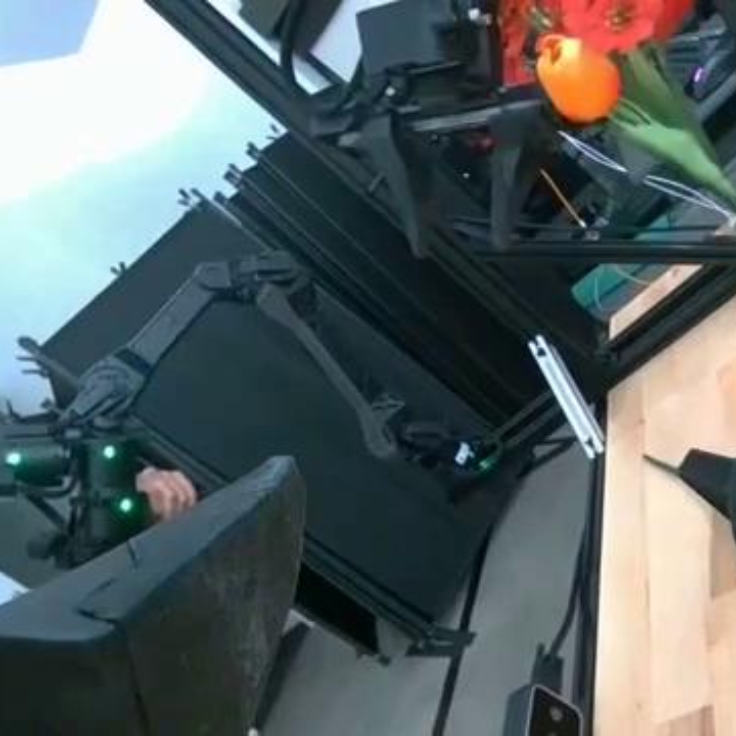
1. For a person standing where the camera is and facing the same way, which hand, right or left, is farther from the orange flower at (579, 72)?
Left.
2. Suppose the left side of the image were blacked out. Would the orange flower at (579, 72) be hidden?
No.
